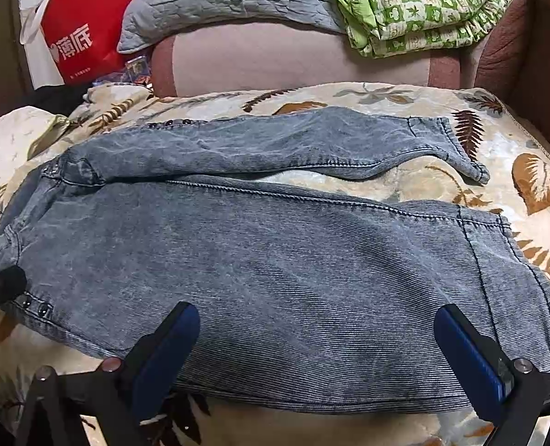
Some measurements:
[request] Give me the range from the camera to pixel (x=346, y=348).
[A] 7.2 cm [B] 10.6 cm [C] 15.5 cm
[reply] [C]
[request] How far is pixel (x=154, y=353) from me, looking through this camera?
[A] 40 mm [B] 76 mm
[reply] [B]
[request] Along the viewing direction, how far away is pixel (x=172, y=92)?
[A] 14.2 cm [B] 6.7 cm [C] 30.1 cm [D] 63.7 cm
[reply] [D]
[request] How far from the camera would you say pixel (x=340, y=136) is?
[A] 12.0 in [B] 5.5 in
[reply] [A]
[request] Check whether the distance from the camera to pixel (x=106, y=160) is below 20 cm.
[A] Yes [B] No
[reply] [B]
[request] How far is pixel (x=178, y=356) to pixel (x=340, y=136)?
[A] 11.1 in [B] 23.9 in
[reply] [A]
